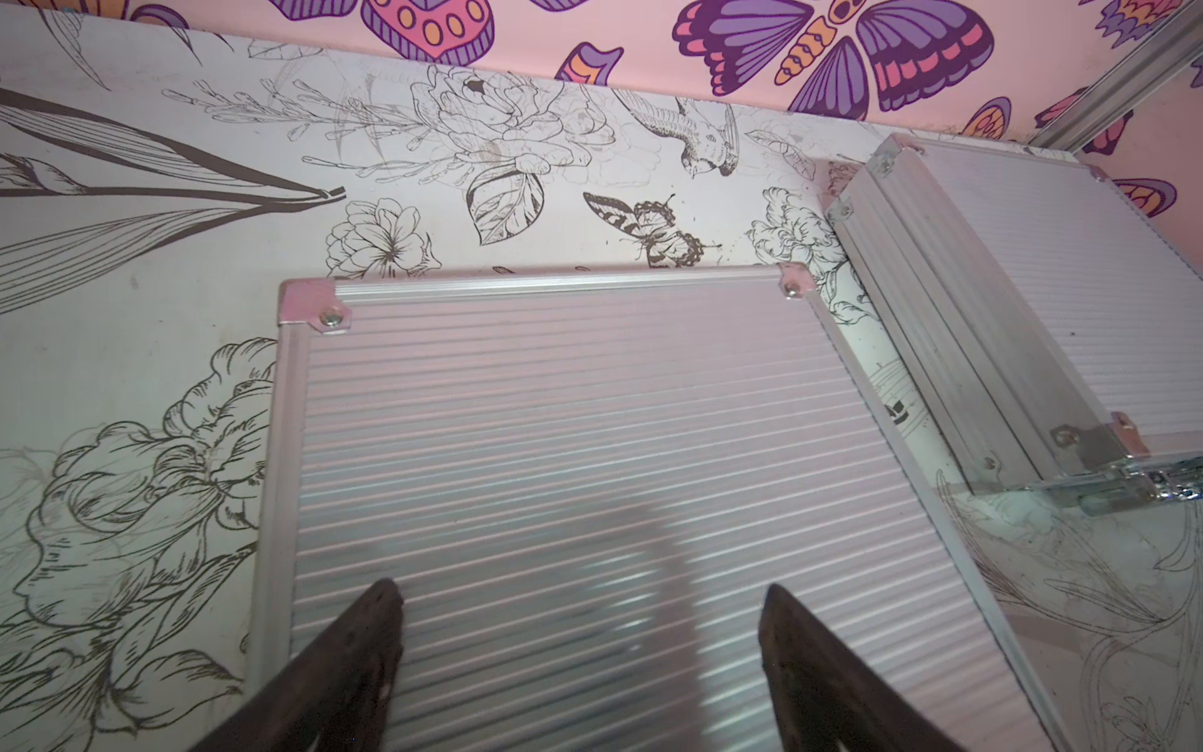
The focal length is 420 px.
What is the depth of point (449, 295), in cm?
14.0
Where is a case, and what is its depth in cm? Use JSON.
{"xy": [591, 452], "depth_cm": 12.7}
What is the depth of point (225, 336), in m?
0.180
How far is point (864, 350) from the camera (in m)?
0.265
